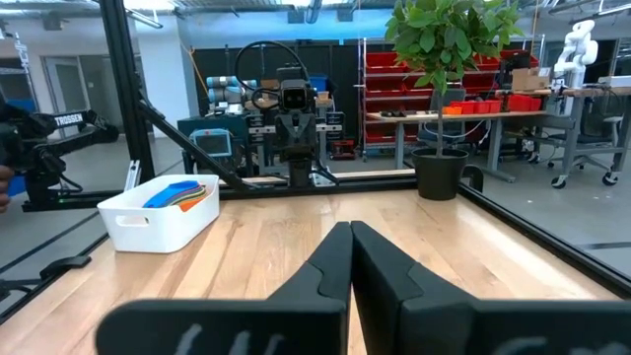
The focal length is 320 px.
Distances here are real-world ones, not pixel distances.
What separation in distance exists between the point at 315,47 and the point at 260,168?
2388 mm

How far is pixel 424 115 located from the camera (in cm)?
311.8

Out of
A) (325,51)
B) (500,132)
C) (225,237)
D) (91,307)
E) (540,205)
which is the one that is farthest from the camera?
(325,51)

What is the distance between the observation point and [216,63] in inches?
173.07

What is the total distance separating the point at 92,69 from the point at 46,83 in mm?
674

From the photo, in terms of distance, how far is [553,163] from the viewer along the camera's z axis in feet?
12.292

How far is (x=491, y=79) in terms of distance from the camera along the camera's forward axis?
4270 mm

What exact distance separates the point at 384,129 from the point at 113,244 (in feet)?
13.563

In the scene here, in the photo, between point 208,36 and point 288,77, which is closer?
point 288,77

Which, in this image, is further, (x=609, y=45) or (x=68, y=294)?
(x=609, y=45)

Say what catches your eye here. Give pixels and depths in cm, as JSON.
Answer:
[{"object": "blue cup", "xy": [175, 187], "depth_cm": 58.8}, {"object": "basket", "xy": [149, 227], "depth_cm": 49.4}, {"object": "orange cup", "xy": [185, 206], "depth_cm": 54.7}]

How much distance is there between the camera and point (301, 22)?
503.4cm

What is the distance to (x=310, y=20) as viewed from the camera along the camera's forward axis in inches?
196.02

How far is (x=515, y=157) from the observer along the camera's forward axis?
4.083 meters

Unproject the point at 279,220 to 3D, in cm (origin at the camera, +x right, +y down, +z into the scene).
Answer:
(-7.2, 7.9, 62.2)

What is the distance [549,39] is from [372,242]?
6.400 m

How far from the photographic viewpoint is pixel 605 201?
2.666 meters

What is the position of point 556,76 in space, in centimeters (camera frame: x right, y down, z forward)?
(219.1, -94.3, 288.4)
